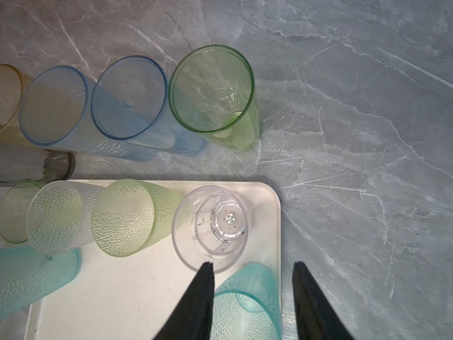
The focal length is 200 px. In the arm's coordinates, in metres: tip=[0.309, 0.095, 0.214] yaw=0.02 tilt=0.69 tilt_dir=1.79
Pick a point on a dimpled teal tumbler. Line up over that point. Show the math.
Dimpled teal tumbler: pixel (248, 320)
Going straight down, the gripper lands at: (276, 225)
Gap right in the picture: about -0.040 m
Gap up in the picture: about -0.114 m
Picture right, in the arm's axes = (cos(yaw), sin(yaw)) = (cos(0.02), sin(0.02)) = (1.000, 0.020)
Picture up, in the arm's axes = (-sin(yaw), cos(yaw)) = (-0.020, 1.000)
Move = gap right * picture right + gap up * picture up = -0.040 * (1.000, 0.020) + (-0.114) * (-0.020, 1.000) = (-0.038, -0.115) m
Target = tip + move = (0.309, 0.095) + (-0.038, -0.115) = (0.271, -0.020) m
Length of the move = sqrt((-0.038)^2 + (-0.115)^2) = 0.121 m
Lined up to begin with (within 0.02 m)? 0.121 >= 0.02, so no
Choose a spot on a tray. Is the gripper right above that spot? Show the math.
Tray: pixel (116, 304)
Going straight down, the gripper lands at: (276, 225)
Gap right in the picture: about -0.241 m
Gap up in the picture: about -0.110 m
Picture right, in the arm's axes = (cos(yaw), sin(yaw)) = (cos(0.02), sin(0.02)) = (1.000, 0.020)
Picture up, in the arm's axes = (-sin(yaw), cos(yaw)) = (-0.020, 1.000)
Move = gap right * picture right + gap up * picture up = -0.241 * (1.000, 0.020) + (-0.110) * (-0.020, 1.000) = (-0.239, -0.115) m
Target = tip + move = (0.309, 0.095) + (-0.239, -0.115) = (0.070, -0.020) m
Length of the move = sqrt((-0.239)^2 + (-0.115)^2) = 0.265 m
Lined up (within 0.02 m)? 0.265 >= 0.02, so no
